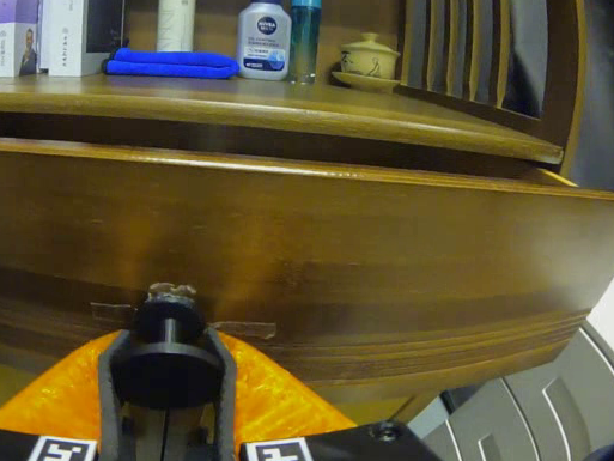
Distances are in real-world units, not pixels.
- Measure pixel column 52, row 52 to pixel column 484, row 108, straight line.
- They're about 419 millimetres apart.
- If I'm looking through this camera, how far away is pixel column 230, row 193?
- Around 125 millimetres.
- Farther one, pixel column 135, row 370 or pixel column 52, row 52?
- I'd go with pixel column 52, row 52.
